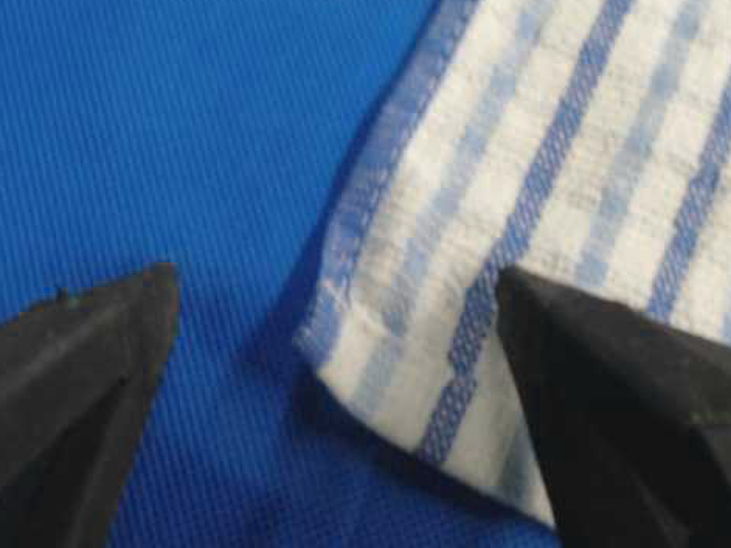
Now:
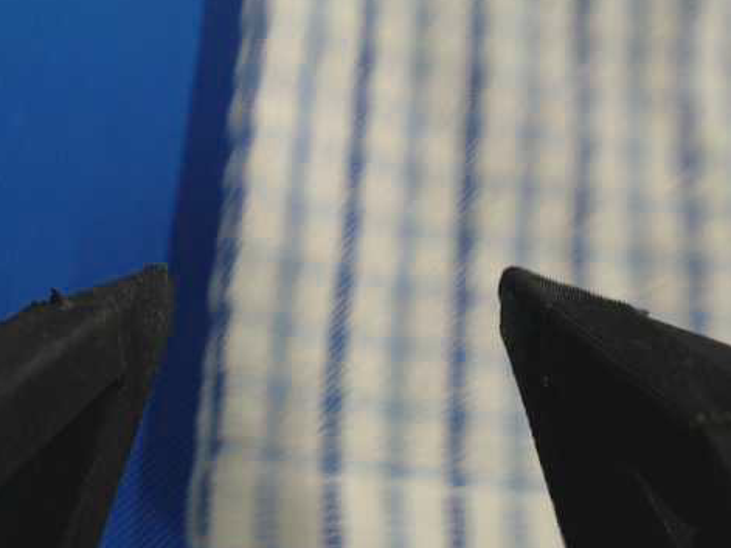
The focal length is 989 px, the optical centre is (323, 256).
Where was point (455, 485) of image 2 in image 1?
out of view
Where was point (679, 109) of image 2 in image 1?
out of view
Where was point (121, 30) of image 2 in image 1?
out of view
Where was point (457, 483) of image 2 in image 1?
out of view
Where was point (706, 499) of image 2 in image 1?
on the gripper
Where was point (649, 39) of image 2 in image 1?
out of view
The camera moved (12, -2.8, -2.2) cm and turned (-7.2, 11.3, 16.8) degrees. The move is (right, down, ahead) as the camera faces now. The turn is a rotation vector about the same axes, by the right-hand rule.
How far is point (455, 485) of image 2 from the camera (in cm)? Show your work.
Match in image 1: out of view, so can't triangulate
Estimated depth: about 20.3 cm
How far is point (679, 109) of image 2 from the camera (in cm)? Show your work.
Match in image 1: out of view, so can't triangulate
Estimated depth: about 23.2 cm
